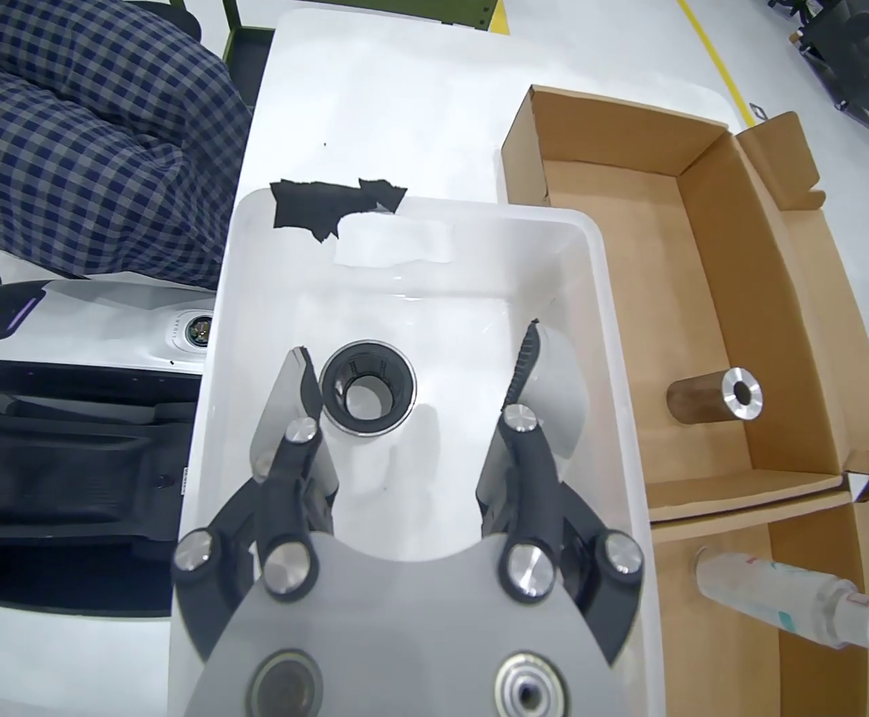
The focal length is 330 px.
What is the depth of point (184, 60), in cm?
37.3
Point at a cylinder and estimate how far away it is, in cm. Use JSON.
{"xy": [720, 402], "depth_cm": 22.3}
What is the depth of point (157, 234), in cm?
37.6
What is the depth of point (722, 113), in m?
0.393
